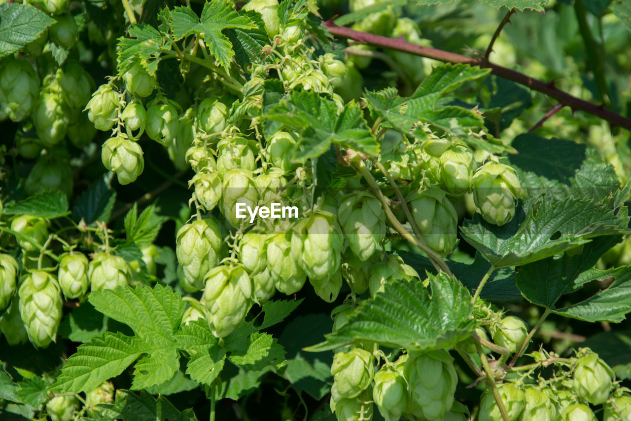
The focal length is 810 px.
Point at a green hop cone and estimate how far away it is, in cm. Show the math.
Position in the image: (40, 307)
Endpoints: (38, 270), (43, 347)
Size in pixels = √((43 − 38)² + (347 − 270)²) = 77 px
Real size ≈ 3.9 cm
Distance from the camera = focal length × real size ÷ size in pixels = 810 × 3.9 ÷ 77 = 41.0 cm
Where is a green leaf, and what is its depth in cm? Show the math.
Position in the image: (410, 317)
Endpoints: (305, 349), (471, 304)
Size in pixels = √((471 − 305)² + (349 − 304)²) = 172 px
Real size ≈ 7.0 cm
Distance from the camera = focal length × real size ÷ size in pixels = 810 × 7.0 ÷ 172 = 33.0 cm
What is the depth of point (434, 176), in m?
0.361
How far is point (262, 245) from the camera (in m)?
0.341
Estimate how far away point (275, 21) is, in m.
0.397
